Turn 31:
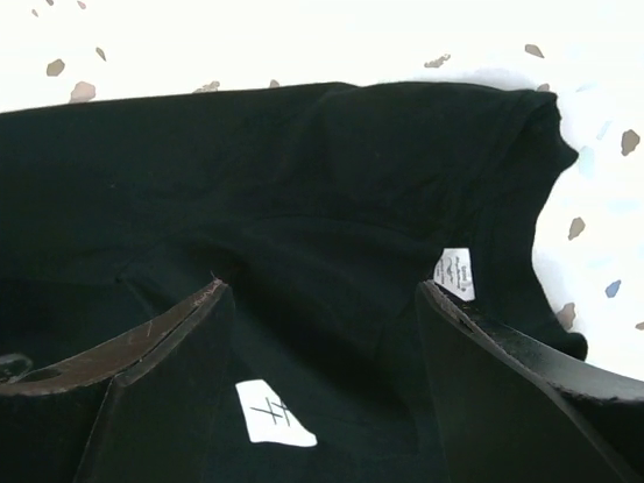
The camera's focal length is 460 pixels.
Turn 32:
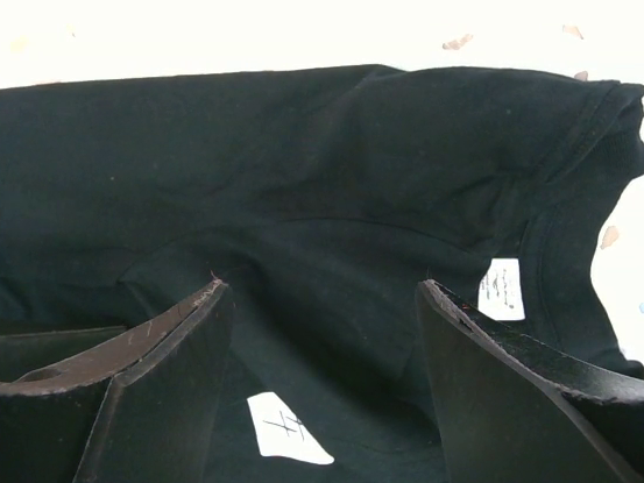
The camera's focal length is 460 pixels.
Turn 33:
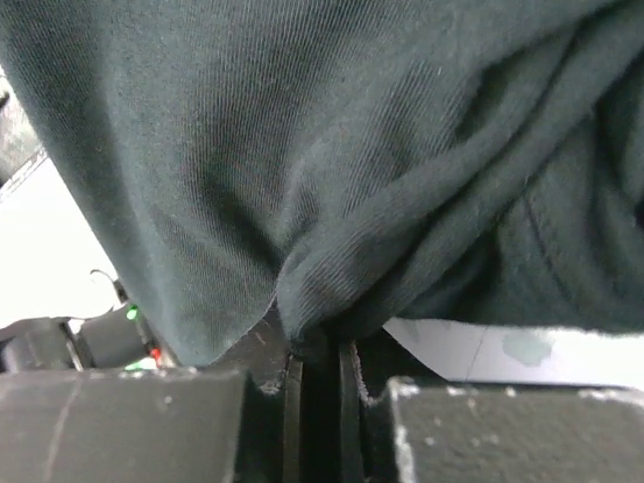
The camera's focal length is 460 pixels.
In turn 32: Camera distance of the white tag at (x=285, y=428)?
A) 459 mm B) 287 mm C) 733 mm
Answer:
B
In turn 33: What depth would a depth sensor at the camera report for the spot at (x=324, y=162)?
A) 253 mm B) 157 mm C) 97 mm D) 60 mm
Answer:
C
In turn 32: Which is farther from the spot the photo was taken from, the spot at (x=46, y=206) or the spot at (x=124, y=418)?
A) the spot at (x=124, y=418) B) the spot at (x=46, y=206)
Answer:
B
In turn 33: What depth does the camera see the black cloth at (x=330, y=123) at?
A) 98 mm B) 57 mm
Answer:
A
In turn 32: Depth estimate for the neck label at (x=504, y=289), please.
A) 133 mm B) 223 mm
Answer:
B
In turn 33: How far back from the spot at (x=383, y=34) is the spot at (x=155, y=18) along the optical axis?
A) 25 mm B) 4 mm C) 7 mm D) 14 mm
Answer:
A
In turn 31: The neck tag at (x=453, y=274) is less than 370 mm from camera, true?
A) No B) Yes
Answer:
B
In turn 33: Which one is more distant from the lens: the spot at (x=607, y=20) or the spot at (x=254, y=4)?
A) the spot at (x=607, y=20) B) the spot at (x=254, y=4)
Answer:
B
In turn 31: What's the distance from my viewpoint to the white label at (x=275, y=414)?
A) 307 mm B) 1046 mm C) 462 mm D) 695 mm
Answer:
A
